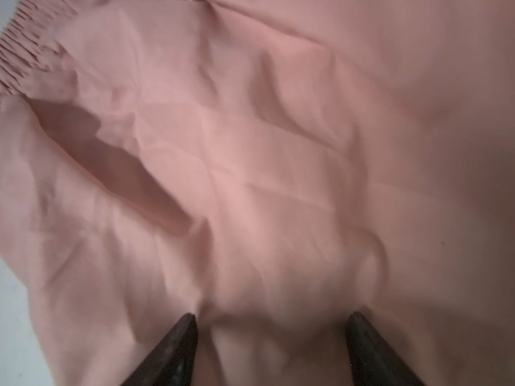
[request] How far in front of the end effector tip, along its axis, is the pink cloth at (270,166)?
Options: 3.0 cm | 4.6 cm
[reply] 3.0 cm
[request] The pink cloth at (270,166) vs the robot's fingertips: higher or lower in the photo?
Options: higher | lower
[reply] higher
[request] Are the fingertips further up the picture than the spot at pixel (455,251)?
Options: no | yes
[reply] no
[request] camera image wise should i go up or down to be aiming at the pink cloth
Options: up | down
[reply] up
